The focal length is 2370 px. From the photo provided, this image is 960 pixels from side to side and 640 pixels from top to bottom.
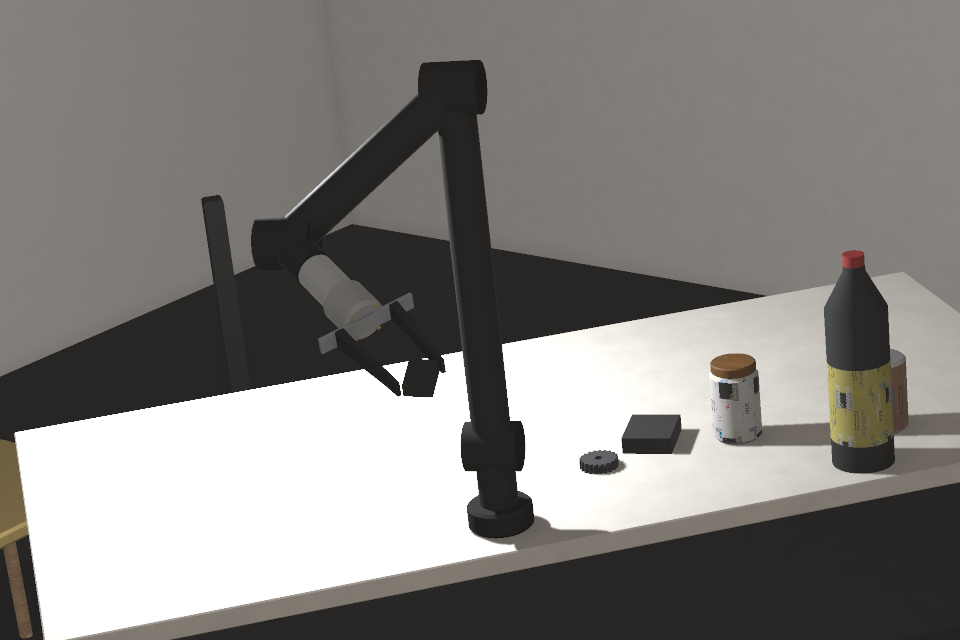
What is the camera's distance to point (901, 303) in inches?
154.80

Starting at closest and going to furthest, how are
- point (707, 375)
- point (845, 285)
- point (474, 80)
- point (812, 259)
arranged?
point (474, 80), point (845, 285), point (707, 375), point (812, 259)

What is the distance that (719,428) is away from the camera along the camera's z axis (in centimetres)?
345.5

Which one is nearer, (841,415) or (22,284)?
(841,415)

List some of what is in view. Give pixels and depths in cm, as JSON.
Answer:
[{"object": "box", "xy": [651, 434], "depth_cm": 345.9}, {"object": "jar", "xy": [735, 399], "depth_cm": 342.6}]

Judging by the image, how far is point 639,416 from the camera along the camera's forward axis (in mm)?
3527

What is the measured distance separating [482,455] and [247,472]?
0.488 metres

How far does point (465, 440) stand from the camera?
3215mm

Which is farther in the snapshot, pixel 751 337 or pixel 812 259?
pixel 812 259

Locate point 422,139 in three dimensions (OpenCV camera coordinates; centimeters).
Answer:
(-7.4, -23.2, 305.1)

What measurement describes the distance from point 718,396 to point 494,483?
401 millimetres

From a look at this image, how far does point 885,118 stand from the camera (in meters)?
6.252

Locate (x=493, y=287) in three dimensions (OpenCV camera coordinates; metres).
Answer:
(0.018, -0.043, 3.145)

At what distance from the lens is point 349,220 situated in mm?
7729

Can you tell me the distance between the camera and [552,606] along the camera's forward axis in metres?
5.050

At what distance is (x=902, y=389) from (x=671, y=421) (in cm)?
34.0

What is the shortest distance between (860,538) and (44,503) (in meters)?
2.259

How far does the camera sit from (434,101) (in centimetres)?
303.4
